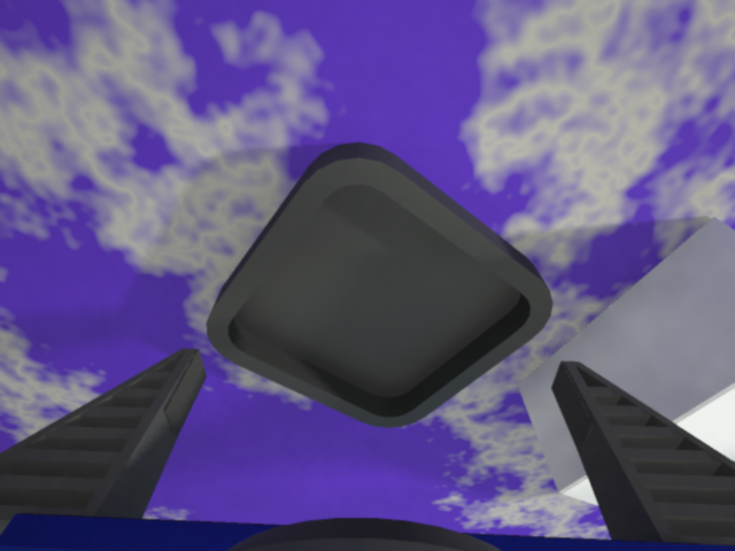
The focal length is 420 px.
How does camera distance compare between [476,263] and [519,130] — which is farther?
[476,263]

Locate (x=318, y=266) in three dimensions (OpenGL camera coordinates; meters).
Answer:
(-0.017, 0.003, -0.143)

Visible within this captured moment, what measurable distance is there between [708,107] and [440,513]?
240mm

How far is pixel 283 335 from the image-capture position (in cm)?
16.1

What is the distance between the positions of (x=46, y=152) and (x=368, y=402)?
0.463 ft

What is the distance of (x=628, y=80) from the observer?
4.43 inches

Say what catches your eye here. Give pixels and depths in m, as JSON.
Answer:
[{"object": "tray", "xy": [376, 292], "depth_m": 0.149}]

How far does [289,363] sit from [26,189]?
102 mm

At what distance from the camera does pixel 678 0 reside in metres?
0.102

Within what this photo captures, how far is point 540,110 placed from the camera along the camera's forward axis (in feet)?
0.383

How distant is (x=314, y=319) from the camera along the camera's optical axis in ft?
0.514

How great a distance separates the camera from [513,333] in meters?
0.148

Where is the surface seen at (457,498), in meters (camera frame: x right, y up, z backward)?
(0.052, -0.130, -0.242)

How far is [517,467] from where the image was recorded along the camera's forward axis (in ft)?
0.734

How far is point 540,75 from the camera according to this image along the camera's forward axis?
111mm

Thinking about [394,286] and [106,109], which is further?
[394,286]

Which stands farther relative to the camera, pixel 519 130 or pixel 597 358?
pixel 597 358

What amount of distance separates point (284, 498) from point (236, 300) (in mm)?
158
